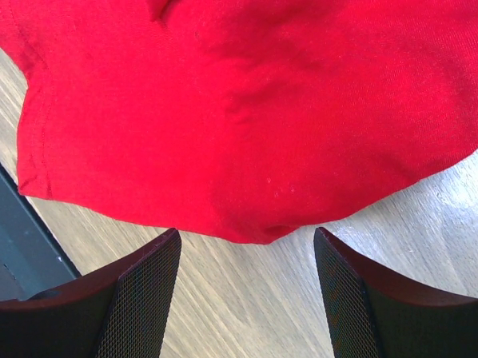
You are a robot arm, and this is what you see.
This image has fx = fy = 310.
The red cloth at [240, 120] is located 0.061 m from the end effector's fingertips.
